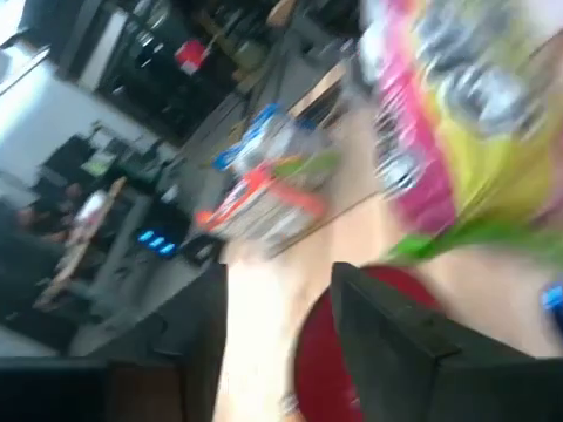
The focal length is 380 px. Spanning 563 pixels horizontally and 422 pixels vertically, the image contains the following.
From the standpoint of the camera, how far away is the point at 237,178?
21.01 inches

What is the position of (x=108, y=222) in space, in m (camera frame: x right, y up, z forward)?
(-1.704, -0.109, 3.597)

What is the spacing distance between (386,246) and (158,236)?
3.588m

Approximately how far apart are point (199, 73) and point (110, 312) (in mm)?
2851

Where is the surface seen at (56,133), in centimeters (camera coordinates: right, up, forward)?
(-245.8, 85.5, 394.6)

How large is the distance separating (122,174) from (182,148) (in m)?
0.831

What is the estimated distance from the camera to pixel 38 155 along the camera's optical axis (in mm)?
3793

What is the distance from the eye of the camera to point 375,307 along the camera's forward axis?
78 millimetres

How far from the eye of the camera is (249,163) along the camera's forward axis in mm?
502

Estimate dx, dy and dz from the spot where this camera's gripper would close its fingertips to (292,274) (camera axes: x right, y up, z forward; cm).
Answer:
(1.1, -5.5, 34.0)

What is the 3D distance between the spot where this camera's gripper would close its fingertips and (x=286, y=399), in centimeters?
27.7

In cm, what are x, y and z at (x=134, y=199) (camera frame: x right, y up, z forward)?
(-156.5, 11.9, 391.0)

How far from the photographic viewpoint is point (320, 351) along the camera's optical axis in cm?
26.9

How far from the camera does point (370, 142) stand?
1.571 ft

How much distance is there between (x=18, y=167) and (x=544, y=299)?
4502mm

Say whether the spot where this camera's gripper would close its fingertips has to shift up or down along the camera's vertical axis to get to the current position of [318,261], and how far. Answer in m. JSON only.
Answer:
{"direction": "down", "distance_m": 0.037}

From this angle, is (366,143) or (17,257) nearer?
(366,143)

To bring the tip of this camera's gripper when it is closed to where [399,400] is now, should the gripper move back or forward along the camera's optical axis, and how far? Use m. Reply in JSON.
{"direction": "back", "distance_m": 0.039}

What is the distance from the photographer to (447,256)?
0.304m

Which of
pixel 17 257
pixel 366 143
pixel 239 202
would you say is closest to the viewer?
pixel 239 202

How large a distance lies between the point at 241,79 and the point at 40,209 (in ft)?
8.743

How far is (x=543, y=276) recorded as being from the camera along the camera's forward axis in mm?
243

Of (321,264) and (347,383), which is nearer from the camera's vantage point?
(347,383)

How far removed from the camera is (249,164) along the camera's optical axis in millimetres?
503

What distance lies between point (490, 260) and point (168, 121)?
4732mm

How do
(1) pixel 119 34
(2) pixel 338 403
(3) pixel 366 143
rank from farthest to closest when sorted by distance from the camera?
(1) pixel 119 34, (3) pixel 366 143, (2) pixel 338 403
